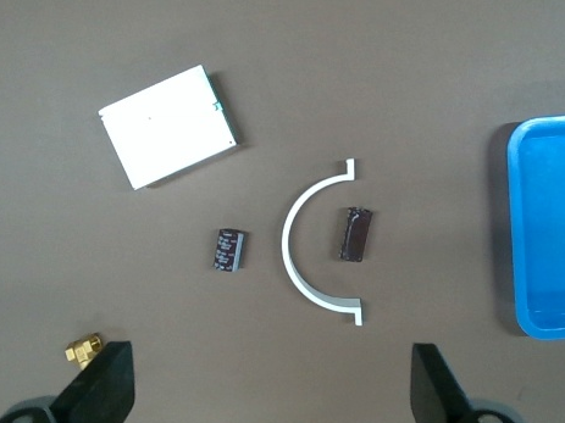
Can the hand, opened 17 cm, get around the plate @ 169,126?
yes
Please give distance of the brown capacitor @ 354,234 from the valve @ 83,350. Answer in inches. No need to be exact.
14 in
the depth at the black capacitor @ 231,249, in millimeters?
557 mm
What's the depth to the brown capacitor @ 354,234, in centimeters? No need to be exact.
56 cm
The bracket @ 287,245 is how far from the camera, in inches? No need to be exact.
22 in
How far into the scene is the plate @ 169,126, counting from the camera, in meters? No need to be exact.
0.53 m
